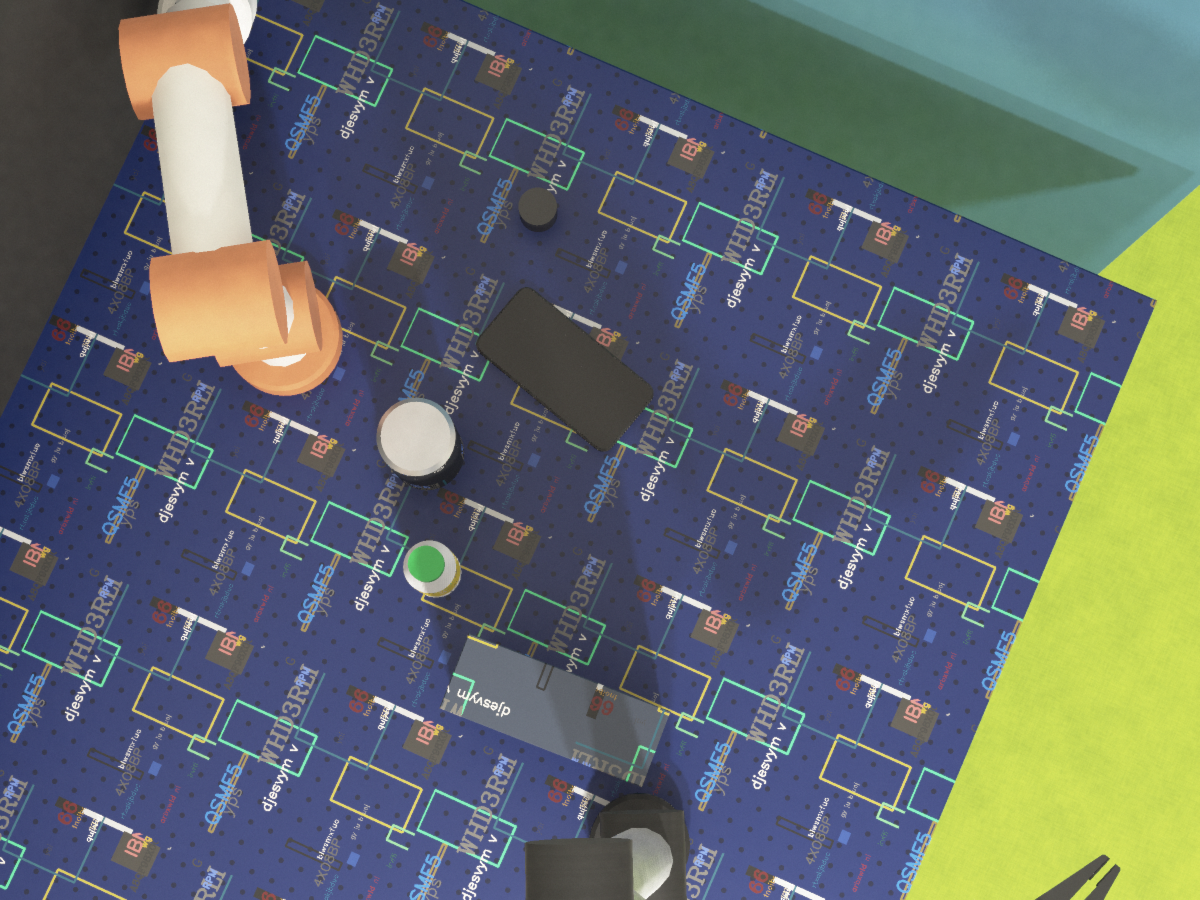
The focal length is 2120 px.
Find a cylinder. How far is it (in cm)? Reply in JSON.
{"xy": [538, 209], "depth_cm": 188.3}
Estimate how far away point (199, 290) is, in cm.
149.8
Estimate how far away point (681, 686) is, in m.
1.859
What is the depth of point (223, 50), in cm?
159.1
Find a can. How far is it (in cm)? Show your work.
Position in the image: (420, 443)
Edge pixels: (393, 471), (448, 416)
Apparent size = sqrt((448 - 393)**2 + (471 - 416)**2) = 78 px
Real size ~ 6.5 cm
Distance = focal length * real size / apparent size = 2120 * 6.5 / 78 = 176.7 cm
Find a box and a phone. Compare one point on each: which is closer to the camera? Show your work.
Box: at (555, 710), depth ~ 164.9 cm
Phone: at (564, 369), depth ~ 188.5 cm
Depths: 164.9 < 188.5
Closer: box
